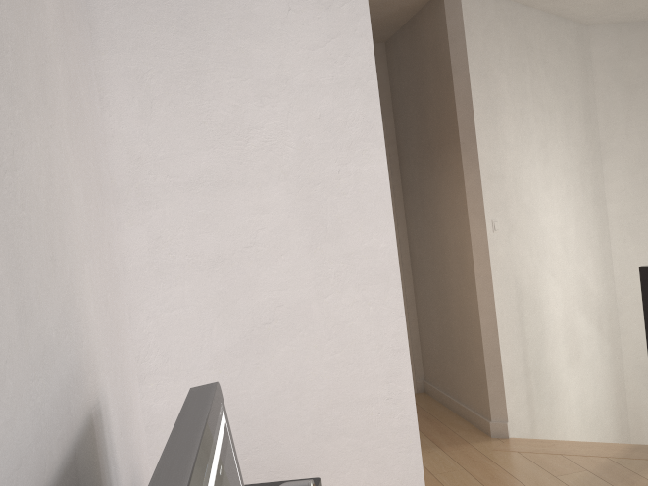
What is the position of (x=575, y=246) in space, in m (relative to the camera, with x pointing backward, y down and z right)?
(-6.29, 0.02, 1.84)

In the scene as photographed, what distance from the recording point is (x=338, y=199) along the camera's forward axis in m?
1.94

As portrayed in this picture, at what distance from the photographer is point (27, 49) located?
0.95m

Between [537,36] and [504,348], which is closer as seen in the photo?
[504,348]

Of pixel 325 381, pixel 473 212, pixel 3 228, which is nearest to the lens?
pixel 3 228

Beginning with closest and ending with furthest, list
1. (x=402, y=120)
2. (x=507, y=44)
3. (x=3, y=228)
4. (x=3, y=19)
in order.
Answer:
1. (x=3, y=228)
2. (x=3, y=19)
3. (x=507, y=44)
4. (x=402, y=120)

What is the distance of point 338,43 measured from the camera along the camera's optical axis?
1.93 metres

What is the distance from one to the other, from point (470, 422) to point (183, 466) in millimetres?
5118

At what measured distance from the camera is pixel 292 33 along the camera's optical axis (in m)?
1.91

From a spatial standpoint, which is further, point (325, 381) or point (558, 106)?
point (558, 106)

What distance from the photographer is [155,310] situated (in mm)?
1877

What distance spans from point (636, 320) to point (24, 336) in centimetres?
687

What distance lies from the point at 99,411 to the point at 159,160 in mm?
827

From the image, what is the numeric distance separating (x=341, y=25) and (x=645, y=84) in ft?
18.7

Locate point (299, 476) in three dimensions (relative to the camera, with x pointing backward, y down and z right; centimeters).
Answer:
(-193, 52, -5)

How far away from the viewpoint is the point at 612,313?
6.84 meters

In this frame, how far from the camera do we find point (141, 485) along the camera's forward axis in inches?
63.9

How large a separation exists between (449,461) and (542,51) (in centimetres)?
295

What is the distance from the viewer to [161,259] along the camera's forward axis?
1.88 meters

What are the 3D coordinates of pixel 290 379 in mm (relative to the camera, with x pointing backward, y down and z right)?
(-1924, 303, -73)

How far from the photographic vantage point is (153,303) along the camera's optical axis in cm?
188

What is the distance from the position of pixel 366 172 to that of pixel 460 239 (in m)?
3.52

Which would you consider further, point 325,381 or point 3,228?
point 325,381
